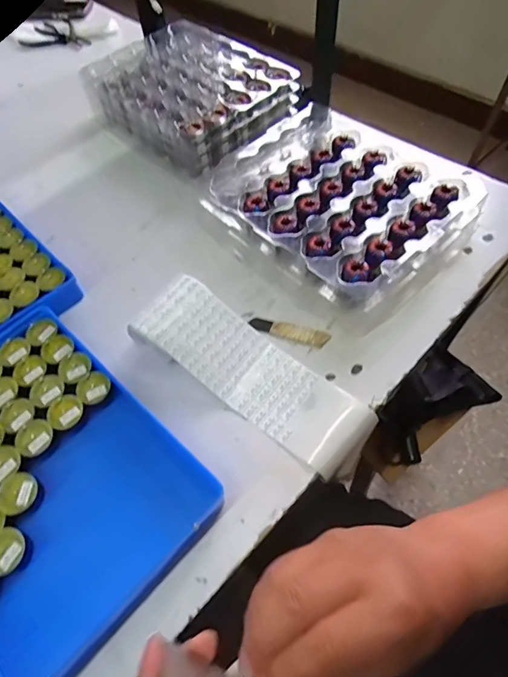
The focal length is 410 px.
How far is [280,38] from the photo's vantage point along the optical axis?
2.374 metres

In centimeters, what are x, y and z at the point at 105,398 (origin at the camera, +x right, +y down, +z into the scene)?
(-15.7, 6.4, 43.1)

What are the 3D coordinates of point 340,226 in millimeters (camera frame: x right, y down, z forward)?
(106, -137, 495)

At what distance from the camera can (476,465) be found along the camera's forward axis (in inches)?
42.54

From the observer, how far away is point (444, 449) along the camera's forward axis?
1.106 metres

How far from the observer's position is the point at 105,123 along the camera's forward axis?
0.726 meters

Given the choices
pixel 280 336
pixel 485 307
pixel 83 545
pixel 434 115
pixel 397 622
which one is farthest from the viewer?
pixel 434 115

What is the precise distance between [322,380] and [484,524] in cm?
20.2

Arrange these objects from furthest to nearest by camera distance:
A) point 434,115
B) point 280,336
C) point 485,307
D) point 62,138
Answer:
point 434,115 > point 485,307 > point 62,138 > point 280,336

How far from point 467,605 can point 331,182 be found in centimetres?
47.3

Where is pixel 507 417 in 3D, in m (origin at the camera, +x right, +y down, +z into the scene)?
(0.730, 0.228, 1.172)

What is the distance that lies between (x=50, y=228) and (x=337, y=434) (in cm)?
50.6

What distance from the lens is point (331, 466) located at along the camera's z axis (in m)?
0.401

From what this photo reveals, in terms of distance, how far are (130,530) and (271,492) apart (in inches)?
5.53

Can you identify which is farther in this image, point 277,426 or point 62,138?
point 62,138

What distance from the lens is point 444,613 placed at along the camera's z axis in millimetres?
232

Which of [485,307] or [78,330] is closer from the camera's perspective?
[78,330]

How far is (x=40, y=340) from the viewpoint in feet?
1.540

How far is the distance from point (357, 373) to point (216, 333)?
16.3cm

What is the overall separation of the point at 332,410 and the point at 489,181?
43.4cm

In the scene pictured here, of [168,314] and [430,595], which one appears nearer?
[430,595]

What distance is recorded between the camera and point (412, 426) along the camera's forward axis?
0.741 meters

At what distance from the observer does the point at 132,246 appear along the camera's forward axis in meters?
0.579
